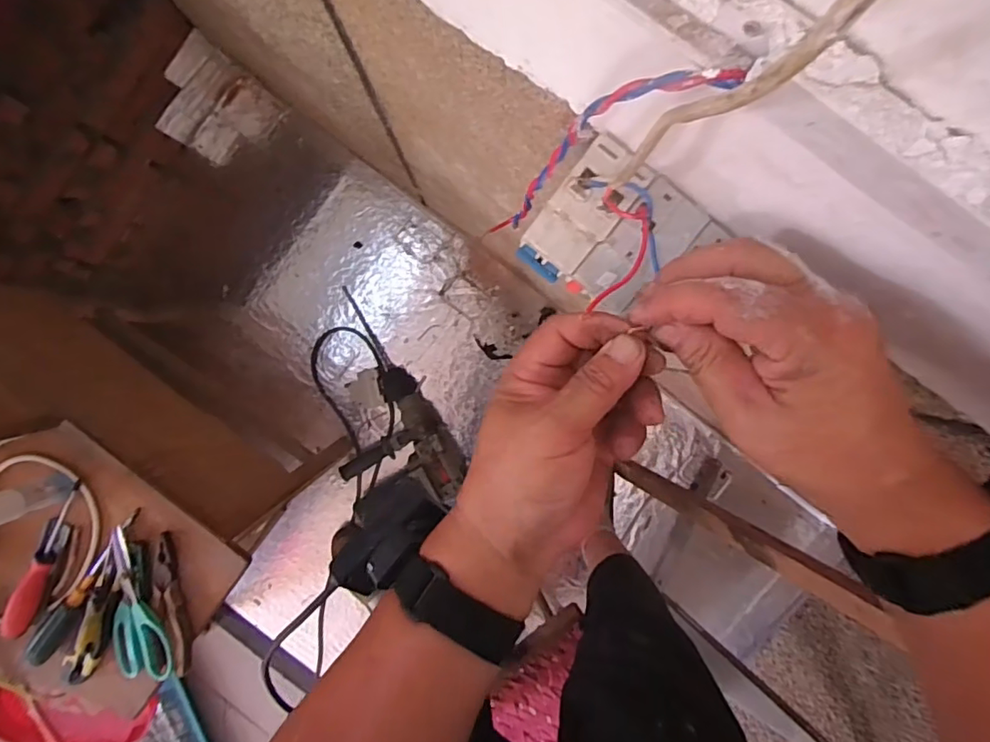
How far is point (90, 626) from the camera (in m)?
0.661
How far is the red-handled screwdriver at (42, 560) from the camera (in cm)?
67.6
